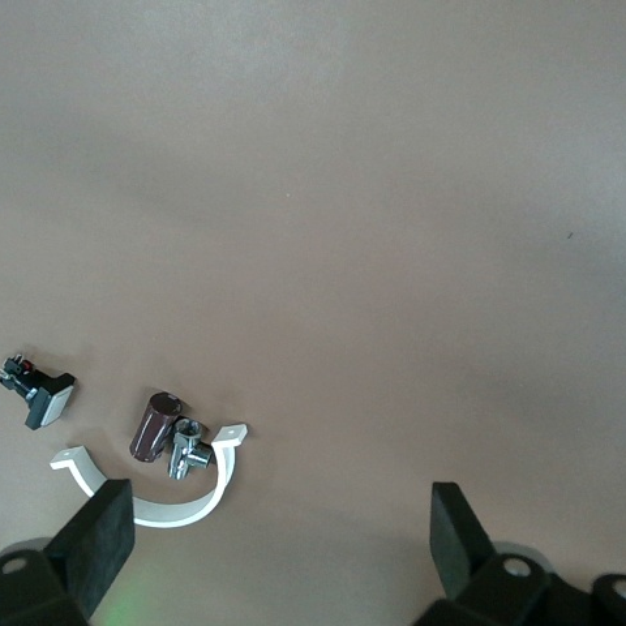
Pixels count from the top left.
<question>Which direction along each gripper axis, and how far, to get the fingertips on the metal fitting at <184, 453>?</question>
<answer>10.7 cm to the left, 8.5 cm down and 28.6 cm forward.</answer>
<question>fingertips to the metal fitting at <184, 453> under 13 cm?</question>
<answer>No.</answer>
